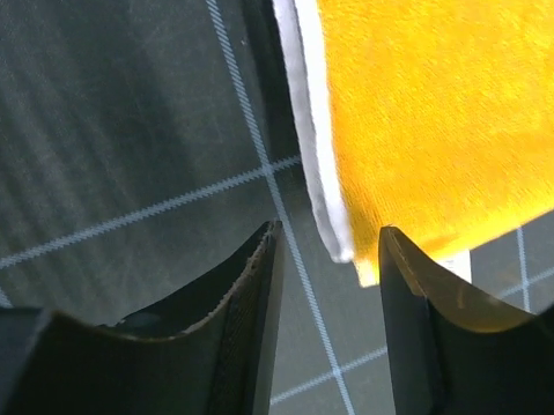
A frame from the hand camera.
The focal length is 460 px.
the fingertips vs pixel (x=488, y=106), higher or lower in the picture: lower
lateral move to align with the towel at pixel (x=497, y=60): 6.3 centimetres to the right
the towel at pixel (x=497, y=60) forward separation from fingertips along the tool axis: 6.1 centimetres
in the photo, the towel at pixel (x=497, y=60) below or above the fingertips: above
